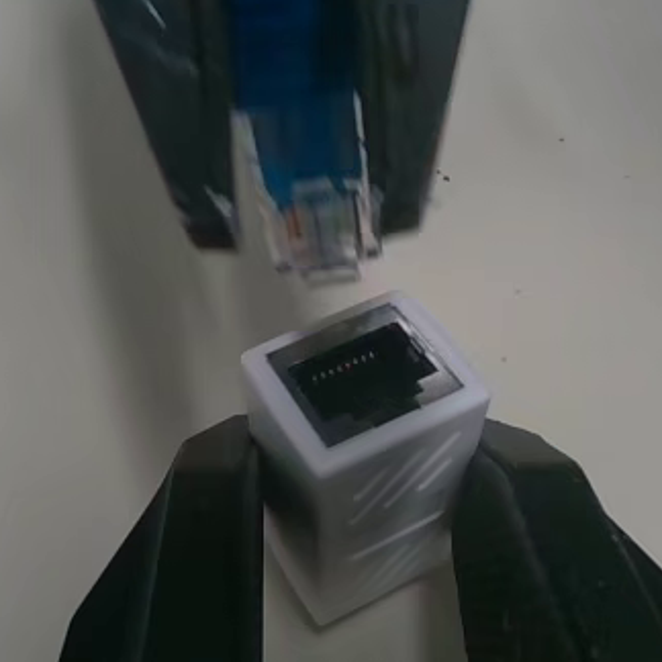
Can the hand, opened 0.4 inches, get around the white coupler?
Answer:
No
